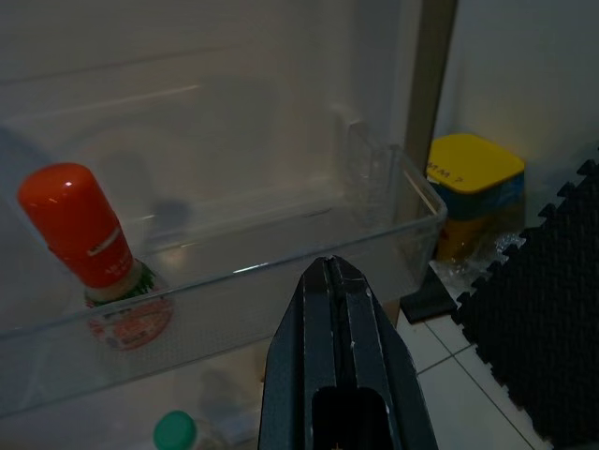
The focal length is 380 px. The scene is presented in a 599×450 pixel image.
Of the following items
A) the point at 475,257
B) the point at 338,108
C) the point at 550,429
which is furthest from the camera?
the point at 475,257

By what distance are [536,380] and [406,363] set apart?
34.50 inches

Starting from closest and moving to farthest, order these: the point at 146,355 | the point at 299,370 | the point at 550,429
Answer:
the point at 299,370 → the point at 146,355 → the point at 550,429

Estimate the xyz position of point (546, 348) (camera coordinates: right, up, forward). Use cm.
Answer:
(50.8, -25.3, 76.3)

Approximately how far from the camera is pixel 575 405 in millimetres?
704

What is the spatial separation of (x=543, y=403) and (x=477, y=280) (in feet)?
0.943

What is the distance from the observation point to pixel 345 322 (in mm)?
78

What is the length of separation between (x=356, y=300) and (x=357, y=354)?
15 millimetres

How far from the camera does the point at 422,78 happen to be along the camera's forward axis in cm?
25.3

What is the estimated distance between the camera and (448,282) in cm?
98.6

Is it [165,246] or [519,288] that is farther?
[519,288]

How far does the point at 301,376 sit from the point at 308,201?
25.8 cm

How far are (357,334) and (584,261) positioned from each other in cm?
83.7

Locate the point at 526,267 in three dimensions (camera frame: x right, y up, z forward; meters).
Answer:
(0.515, -0.096, 0.843)

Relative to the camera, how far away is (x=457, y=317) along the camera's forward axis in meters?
0.923

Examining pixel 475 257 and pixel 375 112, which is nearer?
pixel 375 112

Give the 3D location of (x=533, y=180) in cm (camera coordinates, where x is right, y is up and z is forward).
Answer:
(59.2, 11.3, 94.1)

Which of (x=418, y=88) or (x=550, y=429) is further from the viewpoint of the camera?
(x=550, y=429)

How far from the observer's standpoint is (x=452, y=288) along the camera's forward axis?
974mm

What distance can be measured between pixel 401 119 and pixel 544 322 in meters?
0.735

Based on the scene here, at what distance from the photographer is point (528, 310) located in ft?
2.661

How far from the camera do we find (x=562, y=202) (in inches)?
29.82

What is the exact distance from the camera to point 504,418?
773 mm
